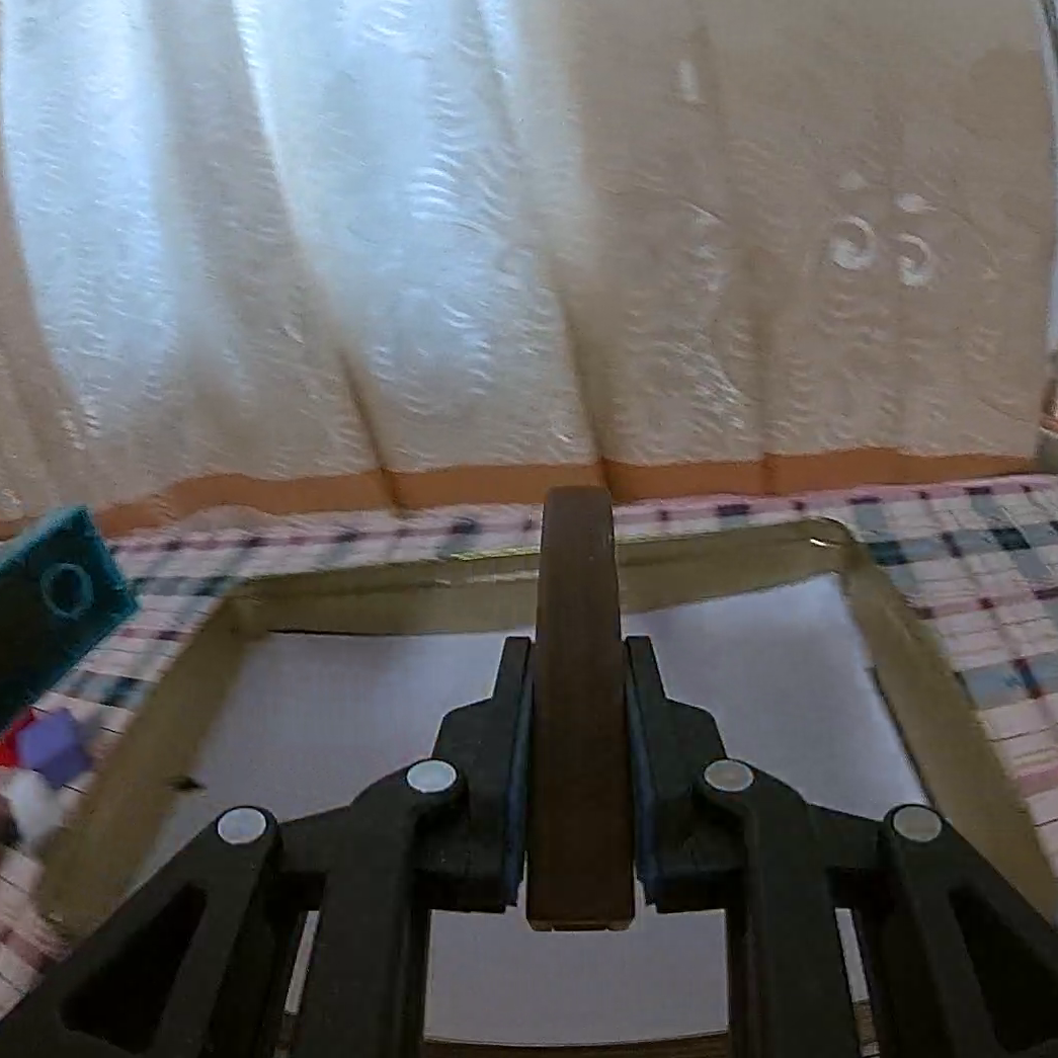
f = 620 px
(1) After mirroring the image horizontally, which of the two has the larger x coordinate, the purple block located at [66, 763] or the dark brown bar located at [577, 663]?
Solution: The purple block.
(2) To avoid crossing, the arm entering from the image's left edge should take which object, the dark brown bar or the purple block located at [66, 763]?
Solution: The purple block.
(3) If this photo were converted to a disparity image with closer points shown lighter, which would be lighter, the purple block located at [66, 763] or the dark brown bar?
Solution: The dark brown bar.
